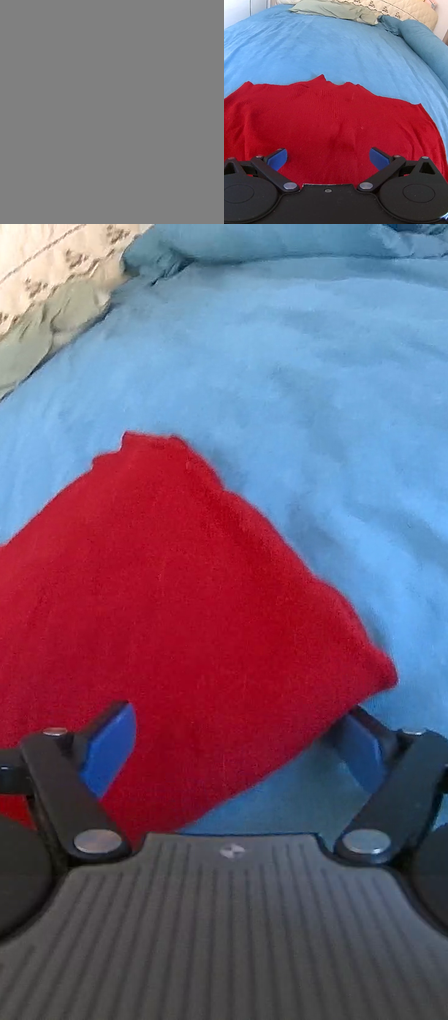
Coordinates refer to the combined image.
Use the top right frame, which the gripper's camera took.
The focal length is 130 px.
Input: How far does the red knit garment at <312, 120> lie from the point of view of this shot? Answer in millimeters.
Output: Roughly 200 millimeters.
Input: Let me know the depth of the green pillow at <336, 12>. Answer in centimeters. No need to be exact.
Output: Approximately 74 centimeters.
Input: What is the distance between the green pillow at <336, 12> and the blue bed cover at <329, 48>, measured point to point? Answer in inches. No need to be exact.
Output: They're about 25 inches apart.
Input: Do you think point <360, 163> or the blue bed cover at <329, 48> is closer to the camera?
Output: Point <360, 163>.
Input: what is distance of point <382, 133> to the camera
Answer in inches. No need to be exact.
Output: Approximately 8 inches.
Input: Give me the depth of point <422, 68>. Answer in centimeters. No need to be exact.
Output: That's 49 centimeters.
